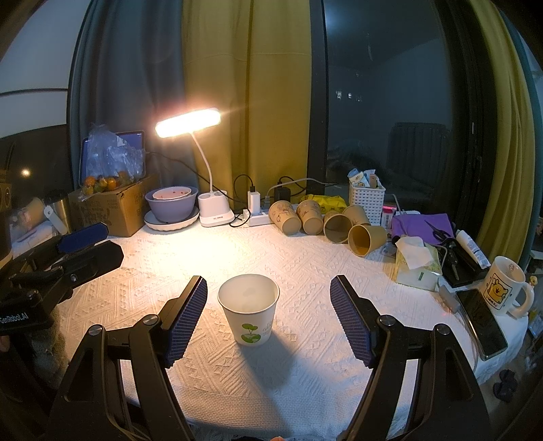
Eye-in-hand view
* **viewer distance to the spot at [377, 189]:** 53.1 centimetres
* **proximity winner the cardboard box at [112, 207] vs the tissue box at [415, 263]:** The tissue box
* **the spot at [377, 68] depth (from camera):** 52.9 centimetres
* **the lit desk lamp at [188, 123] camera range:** 41.4 centimetres
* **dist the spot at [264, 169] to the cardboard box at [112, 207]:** 45.3 centimetres
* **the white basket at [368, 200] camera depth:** 54.1 centimetres
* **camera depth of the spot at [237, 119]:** 54.4 centimetres
